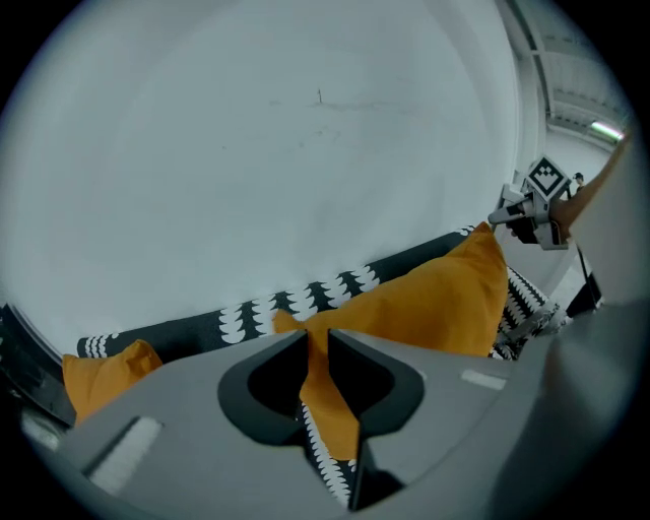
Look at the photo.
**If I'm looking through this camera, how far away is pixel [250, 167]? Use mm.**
165 millimetres

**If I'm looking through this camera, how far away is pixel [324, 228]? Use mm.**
240 millimetres

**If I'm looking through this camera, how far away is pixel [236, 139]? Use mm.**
143 millimetres

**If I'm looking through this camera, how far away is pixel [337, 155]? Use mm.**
192 millimetres

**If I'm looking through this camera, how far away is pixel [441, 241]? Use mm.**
311 millimetres

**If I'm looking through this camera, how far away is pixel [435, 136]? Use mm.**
216 millimetres

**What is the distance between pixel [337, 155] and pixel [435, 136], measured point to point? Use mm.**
228 millimetres

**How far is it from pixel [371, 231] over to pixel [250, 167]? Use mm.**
219 millimetres

